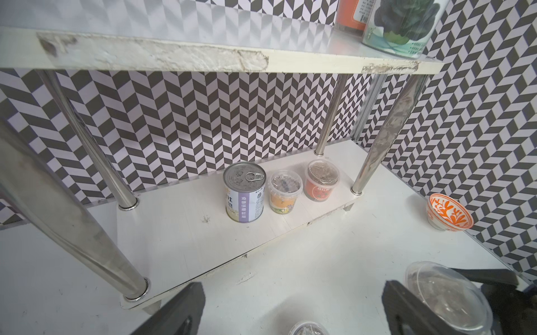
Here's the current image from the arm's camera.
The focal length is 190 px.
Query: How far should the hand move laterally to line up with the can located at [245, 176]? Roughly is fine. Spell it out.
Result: left: seven centimetres
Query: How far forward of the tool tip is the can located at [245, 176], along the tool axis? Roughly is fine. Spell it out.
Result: twenty-four centimetres
